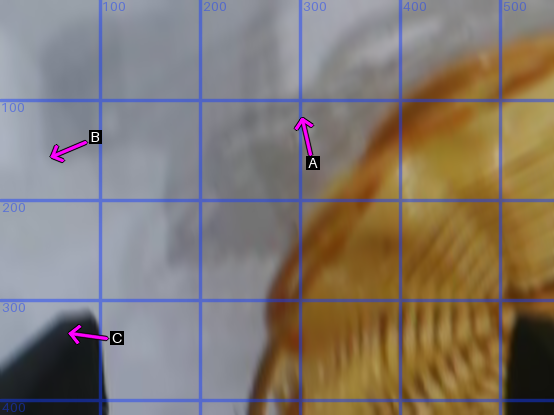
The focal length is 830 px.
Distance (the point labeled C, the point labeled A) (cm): 5.8
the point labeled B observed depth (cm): 15.3
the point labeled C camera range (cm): 11.3
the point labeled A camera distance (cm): 14.9
